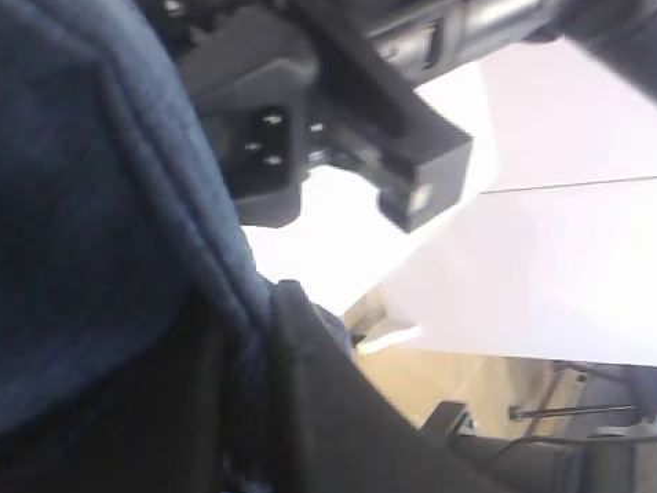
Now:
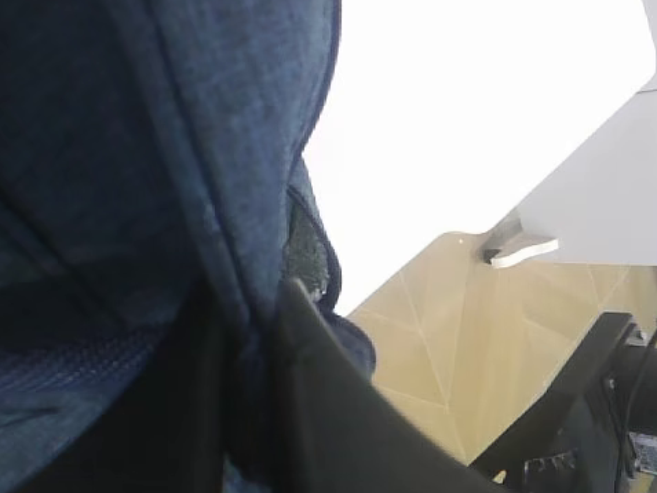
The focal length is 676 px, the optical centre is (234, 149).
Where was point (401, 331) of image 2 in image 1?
hidden
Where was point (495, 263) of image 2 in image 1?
[360, 348]
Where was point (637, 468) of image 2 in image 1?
out of view
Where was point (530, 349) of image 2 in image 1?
hidden
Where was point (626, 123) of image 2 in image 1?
[477, 219]
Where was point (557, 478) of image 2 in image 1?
out of view
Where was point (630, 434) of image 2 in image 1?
out of view
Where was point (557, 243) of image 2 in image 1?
[419, 328]
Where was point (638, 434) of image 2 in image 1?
out of view
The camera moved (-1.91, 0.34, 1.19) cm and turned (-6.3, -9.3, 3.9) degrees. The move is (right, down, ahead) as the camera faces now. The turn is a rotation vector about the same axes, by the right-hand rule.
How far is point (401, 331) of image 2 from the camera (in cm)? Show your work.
Match in image 1: hidden, so can't triangulate
Depth by eye ≈ 163.8 cm
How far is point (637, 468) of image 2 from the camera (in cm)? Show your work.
Match in image 1: out of view, so can't triangulate
Depth by eye ≈ 57.0 cm
